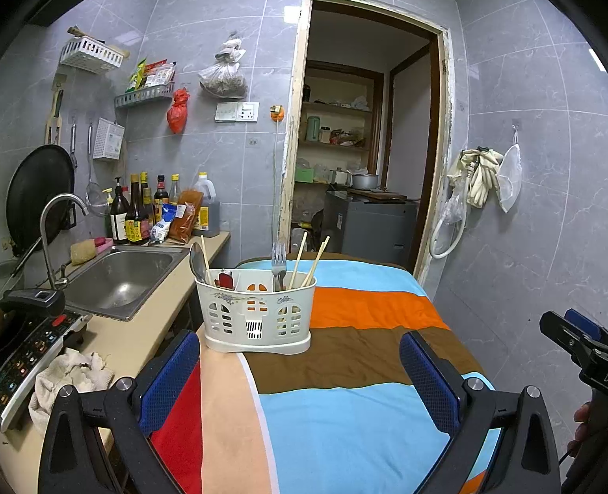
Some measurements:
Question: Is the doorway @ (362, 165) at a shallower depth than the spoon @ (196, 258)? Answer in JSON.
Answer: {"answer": false}

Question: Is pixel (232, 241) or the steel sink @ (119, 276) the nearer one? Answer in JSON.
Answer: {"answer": "steel sink @ (119, 276)"}

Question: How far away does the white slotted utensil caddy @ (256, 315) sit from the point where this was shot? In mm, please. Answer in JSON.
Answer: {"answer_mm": 342}

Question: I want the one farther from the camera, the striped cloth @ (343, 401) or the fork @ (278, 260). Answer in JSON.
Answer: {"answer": "fork"}

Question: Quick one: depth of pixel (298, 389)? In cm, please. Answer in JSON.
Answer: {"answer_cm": 30.1}

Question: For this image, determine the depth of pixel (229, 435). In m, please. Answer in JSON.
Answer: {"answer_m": 0.214}

